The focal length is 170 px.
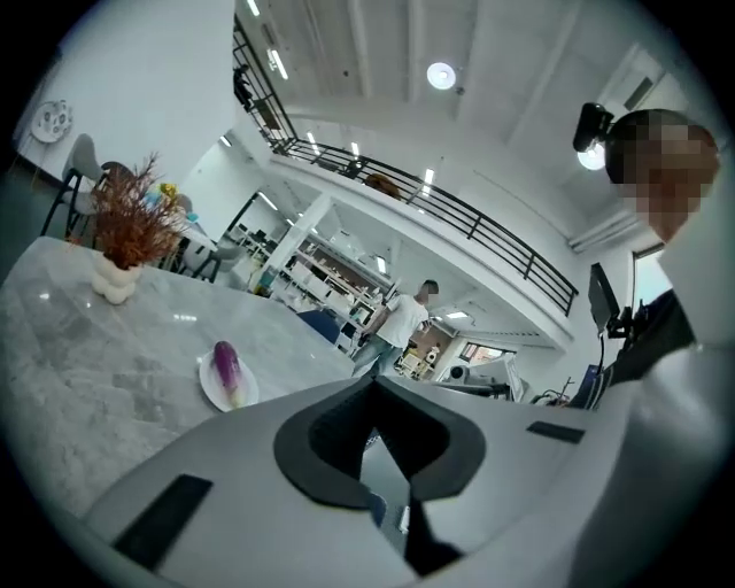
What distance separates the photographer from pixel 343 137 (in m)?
5.480

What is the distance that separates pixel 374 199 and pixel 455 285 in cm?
280.0

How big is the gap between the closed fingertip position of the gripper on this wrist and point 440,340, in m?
6.824

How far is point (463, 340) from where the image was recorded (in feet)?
19.222

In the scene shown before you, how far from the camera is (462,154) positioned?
3.585 meters

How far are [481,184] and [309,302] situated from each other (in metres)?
4.907

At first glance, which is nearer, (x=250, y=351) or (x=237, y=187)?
(x=250, y=351)

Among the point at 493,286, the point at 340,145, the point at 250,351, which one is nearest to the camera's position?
the point at 250,351

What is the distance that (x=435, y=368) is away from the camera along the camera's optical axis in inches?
230.98

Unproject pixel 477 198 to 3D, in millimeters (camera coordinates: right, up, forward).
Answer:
(2516, 2228, 3425)

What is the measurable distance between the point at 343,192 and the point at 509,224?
3758mm

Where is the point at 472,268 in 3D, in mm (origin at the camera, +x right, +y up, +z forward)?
(1792, 427, 2778)

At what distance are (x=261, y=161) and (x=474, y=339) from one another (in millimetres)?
9002

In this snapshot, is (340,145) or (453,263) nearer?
(453,263)

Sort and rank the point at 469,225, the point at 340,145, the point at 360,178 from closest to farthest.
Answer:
the point at 469,225 → the point at 360,178 → the point at 340,145

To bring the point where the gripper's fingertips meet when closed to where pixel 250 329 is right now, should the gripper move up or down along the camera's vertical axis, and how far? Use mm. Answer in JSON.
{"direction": "down", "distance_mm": 87}

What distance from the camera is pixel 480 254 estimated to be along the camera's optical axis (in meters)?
2.739

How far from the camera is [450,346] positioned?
604.1 cm

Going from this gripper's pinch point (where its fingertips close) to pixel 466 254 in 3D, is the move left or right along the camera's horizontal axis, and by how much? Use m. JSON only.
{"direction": "right", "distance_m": 1.698}

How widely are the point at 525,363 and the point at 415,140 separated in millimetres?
6779

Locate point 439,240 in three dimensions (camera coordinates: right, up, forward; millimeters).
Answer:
(1232, 929, 2919)

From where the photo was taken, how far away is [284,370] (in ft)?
1.672

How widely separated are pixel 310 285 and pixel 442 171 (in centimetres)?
512.8

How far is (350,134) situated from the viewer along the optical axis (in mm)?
5216

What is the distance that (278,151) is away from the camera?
4084 mm

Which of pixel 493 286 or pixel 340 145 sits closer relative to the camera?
pixel 493 286

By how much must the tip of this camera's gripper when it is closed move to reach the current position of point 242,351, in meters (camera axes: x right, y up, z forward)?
(-0.392, -0.127, 0.331)
